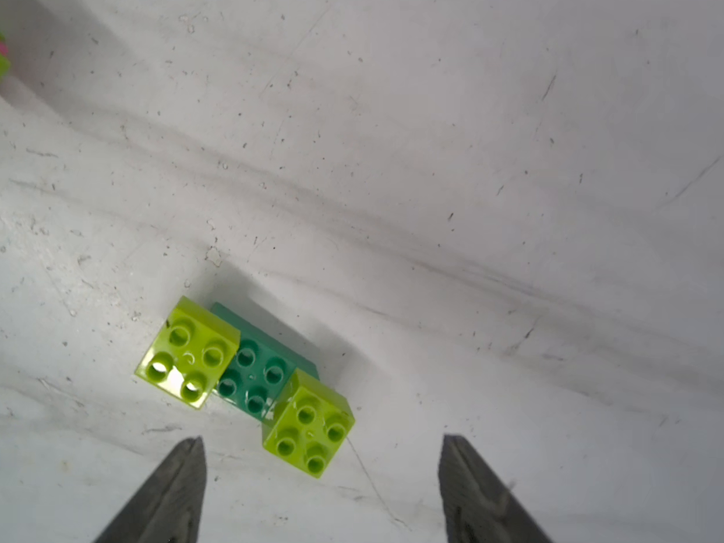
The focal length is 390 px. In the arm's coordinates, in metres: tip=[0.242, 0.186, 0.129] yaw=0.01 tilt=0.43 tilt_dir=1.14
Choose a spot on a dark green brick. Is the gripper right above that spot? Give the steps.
Dark green brick: at (257, 372)
Where the gripper would land: (283, 325)
Offset right in the image ≈ -0.014 m
Offset up in the image ≈ -0.016 m
Image right, in the arm's axes = (cos(yaw), sin(yaw)) = (cos(0.01), sin(0.01)) = (1.000, 0.010)
Image up, in the arm's axes = (-sin(yaw), cos(yaw)) = (-0.010, 1.000)
Move = offset right * image right + offset up * image up = -0.014 * (1.000, 0.010) + (-0.016) * (-0.010, 1.000) = (-0.014, -0.016) m
Goal = tip + move = (0.242, 0.186) + (-0.014, -0.016) = (0.228, 0.170) m
Length of the move = sqrt((-0.014)^2 + (-0.016)^2) = 0.021 m
Lined up (within 0.02 m)? 0.021 >= 0.02, so no
